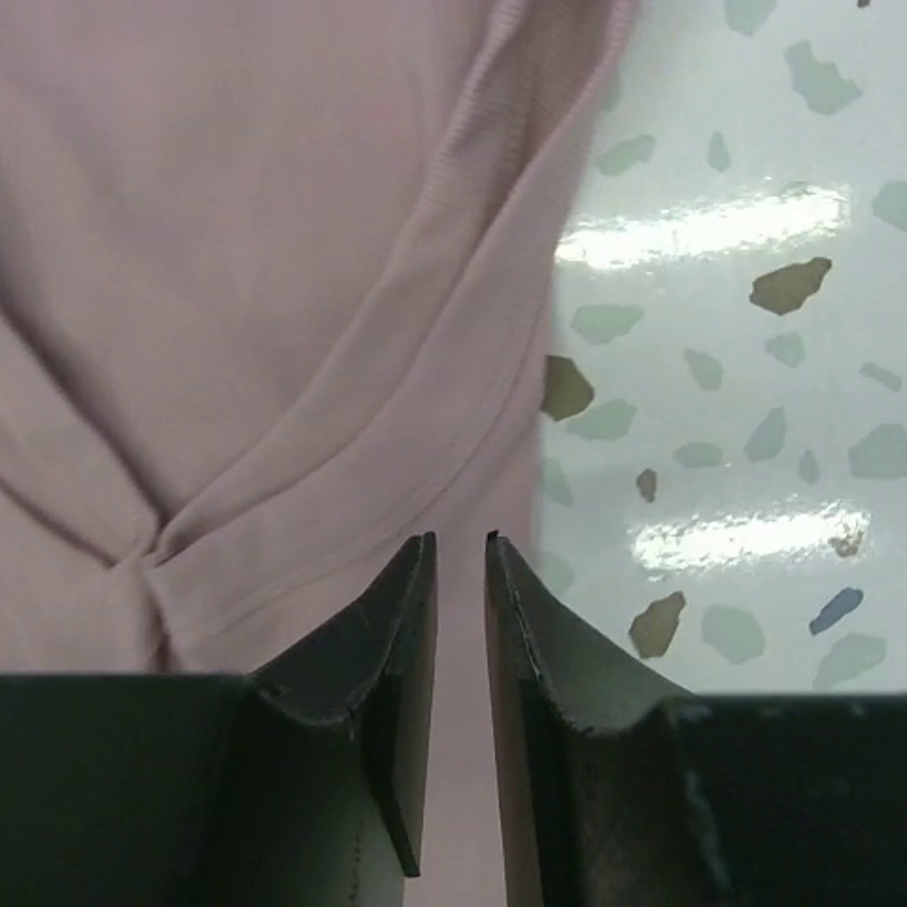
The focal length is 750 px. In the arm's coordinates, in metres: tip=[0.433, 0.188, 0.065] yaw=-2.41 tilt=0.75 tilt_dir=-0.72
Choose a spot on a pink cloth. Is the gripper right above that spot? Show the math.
Pink cloth: at (199, 263)
Where the gripper would land: (478, 512)
Error right in the picture: about -0.069 m
Error up in the picture: about 0.064 m
Picture right, in the arm's axes = (cos(yaw), sin(yaw)) = (cos(-2.41), sin(-2.41)) = (-0.744, -0.668)
Picture up, in the arm's axes = (-sin(yaw), cos(yaw)) = (0.668, -0.744)
Move = error right * picture right + error up * picture up = -0.069 * (-0.744, -0.668) + 0.064 * (0.668, -0.744) = (0.094, -0.002) m
Goal = tip + move = (0.433, 0.188) + (0.094, -0.002) = (0.527, 0.186) m
Length of the move = sqrt(0.094^2 + (-0.002)^2) = 0.094 m
Lined up (within 0.02 m)? 0.094 >= 0.02, so no
